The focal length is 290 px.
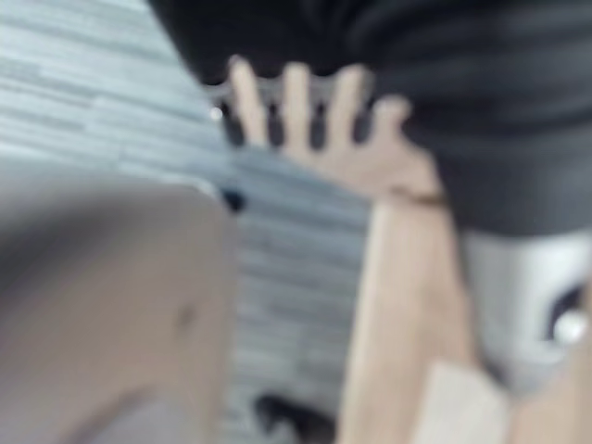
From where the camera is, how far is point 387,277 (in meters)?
0.460

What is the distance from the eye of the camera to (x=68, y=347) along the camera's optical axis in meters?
0.095

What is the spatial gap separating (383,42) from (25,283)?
0.395 ft

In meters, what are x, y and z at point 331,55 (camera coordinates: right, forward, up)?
(0.010, 0.082, 0.046)

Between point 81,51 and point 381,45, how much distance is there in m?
0.679

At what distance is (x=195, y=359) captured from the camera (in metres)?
0.147

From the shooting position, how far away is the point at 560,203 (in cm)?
8.2

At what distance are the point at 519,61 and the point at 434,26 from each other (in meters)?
0.020

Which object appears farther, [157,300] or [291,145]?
[291,145]

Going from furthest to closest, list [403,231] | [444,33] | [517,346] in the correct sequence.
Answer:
[403,231] > [517,346] > [444,33]

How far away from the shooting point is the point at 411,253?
1.522ft

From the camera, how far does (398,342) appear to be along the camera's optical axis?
440 millimetres

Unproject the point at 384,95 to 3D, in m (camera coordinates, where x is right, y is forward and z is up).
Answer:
(0.025, 0.084, 0.036)

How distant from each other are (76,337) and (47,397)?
19 mm

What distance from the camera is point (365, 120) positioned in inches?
4.74

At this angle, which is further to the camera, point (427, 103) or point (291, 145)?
point (291, 145)

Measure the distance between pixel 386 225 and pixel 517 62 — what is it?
44.8 centimetres

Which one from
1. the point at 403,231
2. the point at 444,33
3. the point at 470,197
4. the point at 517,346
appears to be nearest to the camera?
the point at 444,33

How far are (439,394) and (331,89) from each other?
0.488 metres

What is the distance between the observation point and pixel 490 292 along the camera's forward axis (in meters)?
0.117

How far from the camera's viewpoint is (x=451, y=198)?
10.3cm

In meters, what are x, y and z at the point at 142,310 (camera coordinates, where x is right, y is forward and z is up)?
(-0.063, 0.117, -0.036)

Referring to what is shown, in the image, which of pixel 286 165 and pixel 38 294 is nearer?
pixel 38 294
